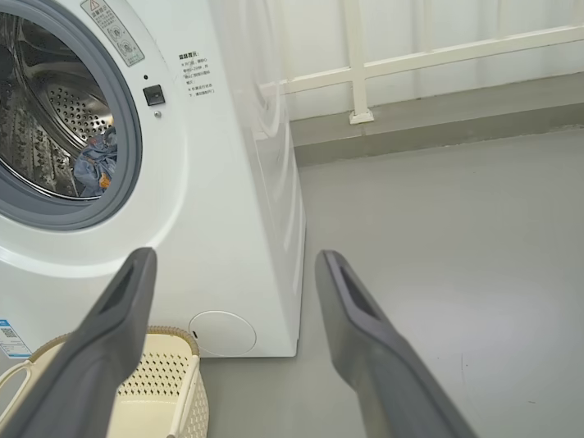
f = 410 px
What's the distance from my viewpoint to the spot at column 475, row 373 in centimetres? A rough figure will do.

61

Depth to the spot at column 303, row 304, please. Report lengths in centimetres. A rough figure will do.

76

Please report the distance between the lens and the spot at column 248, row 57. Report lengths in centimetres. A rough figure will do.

49

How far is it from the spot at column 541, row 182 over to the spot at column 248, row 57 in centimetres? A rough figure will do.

80

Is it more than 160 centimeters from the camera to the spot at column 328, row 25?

No

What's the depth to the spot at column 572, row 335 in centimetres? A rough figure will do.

65

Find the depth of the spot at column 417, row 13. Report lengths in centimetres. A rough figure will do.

117

